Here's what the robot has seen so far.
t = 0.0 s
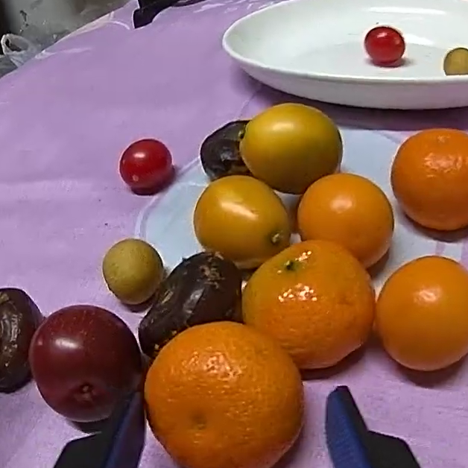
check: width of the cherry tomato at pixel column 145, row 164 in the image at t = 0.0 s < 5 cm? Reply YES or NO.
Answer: YES
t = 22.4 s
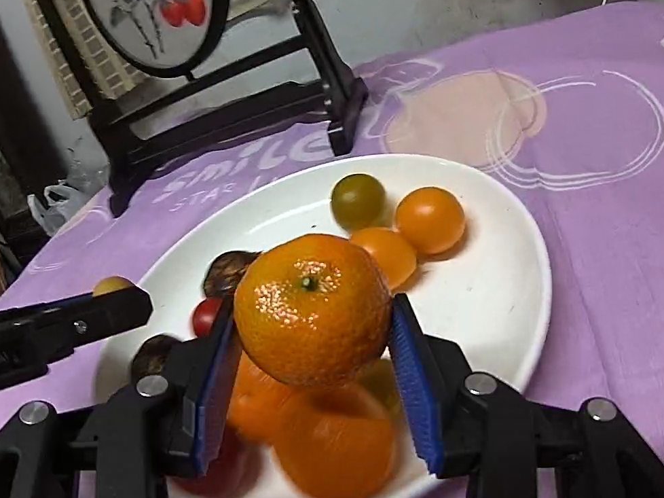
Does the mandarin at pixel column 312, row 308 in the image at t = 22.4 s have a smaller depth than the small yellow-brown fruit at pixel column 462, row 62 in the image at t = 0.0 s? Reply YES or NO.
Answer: YES
